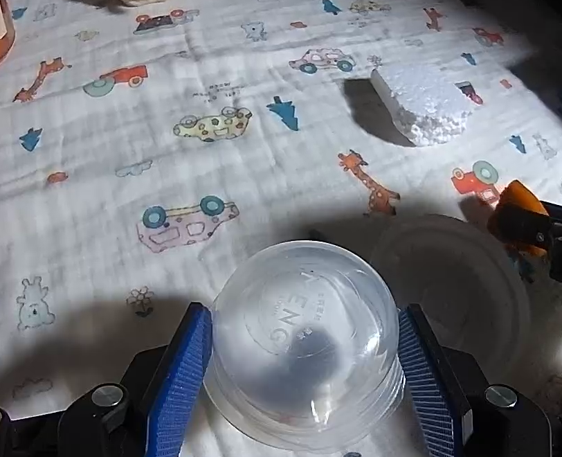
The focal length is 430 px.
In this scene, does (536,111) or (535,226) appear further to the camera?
(536,111)

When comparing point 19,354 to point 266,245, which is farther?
point 266,245

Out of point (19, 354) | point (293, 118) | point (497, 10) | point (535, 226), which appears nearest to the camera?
point (19, 354)

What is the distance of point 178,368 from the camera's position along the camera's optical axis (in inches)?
3.69

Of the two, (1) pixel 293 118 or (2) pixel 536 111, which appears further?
(2) pixel 536 111

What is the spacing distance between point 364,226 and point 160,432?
180 mm

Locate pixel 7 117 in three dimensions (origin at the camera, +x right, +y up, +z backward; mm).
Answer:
(-185, 71, -238)

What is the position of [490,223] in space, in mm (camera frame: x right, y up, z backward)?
(131, 2, -246)

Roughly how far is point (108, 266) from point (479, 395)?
17.8cm

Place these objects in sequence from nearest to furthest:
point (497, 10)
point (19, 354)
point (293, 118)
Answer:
point (19, 354) → point (293, 118) → point (497, 10)

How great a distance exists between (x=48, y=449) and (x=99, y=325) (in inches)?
4.84

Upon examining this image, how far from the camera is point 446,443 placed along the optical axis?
0.242 feet

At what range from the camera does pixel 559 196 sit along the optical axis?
0.276 metres

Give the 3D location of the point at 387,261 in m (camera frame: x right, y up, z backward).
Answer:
(0.057, -0.018, -0.225)

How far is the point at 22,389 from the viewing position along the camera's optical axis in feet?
0.523

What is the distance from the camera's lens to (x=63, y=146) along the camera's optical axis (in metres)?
0.233

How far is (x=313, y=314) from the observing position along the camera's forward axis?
5.42 inches

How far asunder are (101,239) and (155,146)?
0.222 ft

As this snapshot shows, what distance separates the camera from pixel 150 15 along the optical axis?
1.038 ft

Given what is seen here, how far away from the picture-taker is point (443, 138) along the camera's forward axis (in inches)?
10.95

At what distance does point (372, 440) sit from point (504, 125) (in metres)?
0.267

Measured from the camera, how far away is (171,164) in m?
0.237

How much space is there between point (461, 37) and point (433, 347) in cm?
39.1
